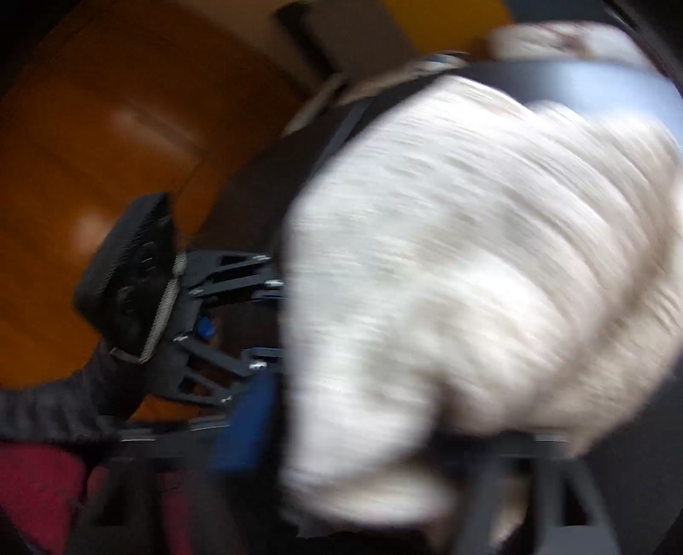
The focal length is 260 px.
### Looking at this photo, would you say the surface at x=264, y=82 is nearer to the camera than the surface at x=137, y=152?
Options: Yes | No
No

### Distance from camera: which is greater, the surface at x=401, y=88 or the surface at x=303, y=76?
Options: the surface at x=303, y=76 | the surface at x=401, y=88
the surface at x=303, y=76

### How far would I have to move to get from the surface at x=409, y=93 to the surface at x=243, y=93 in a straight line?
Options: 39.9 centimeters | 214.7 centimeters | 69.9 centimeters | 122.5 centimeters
122.5 centimeters

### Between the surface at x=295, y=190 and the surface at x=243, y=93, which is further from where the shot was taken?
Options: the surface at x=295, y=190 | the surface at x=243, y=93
the surface at x=243, y=93

